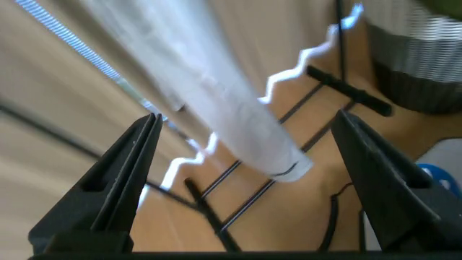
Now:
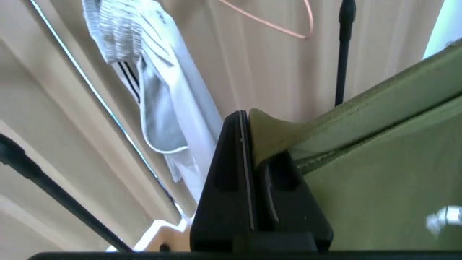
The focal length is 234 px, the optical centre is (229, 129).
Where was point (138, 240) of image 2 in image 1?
[162, 182]
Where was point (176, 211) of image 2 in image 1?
[190, 146]
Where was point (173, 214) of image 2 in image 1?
[188, 149]
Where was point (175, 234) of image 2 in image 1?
[194, 167]
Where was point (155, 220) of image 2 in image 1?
[173, 159]
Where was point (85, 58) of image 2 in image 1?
out of view
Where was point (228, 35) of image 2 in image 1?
out of view
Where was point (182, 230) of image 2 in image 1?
[200, 162]
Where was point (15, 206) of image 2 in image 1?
[22, 173]
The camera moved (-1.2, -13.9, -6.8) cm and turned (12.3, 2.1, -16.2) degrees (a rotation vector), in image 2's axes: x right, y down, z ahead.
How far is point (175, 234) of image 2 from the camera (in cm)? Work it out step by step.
In image 1: (194, 167)
Lens distortion: small
Corrected for the turn = (194, 167) rotated by (-12.3, -2.1, 16.2) degrees = (166, 207)
Parallax in y = 207 − 234 = -27 px
Pixels from centre = 207 − 129 = 78 px
Depth = (focal length × move down − pixels from centre × move ahead) / parallax = (234 × (-13.9) − 78 × (-6.8)) / (-27) = (-3252.6 − (-530.4)) / (-27) = -2722.2 / (-27) = 100.8 cm
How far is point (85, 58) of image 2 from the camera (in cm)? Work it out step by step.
In image 1: out of view, so can't triangulate
Depth by eye ≈ 52.1 cm
